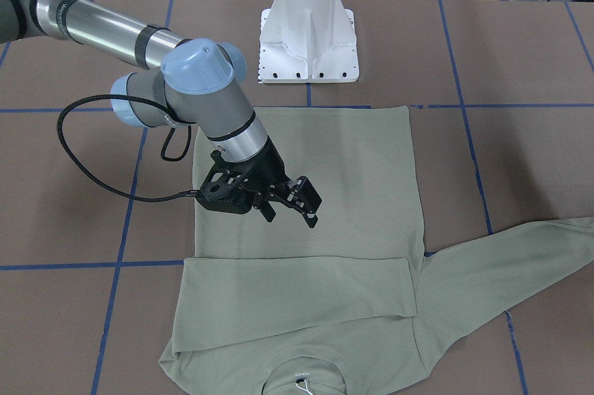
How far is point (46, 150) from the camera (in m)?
0.92
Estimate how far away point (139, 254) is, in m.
0.82
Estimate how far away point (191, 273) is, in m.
0.79
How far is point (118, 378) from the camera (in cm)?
72.4
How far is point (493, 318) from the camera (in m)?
0.79
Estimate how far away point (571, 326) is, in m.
0.80
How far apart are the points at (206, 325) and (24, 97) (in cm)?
75.6
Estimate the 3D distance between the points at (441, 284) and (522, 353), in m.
0.20
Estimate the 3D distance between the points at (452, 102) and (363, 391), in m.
0.73
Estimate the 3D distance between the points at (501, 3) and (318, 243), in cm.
94.8
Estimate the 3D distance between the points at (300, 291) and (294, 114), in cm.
44.5
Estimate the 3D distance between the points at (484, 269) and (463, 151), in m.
0.30
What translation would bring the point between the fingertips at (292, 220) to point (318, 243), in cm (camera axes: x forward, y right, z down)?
15.2, 3.8, 5.5
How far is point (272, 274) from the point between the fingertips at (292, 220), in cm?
17.3
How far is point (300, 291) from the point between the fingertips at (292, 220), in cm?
18.5
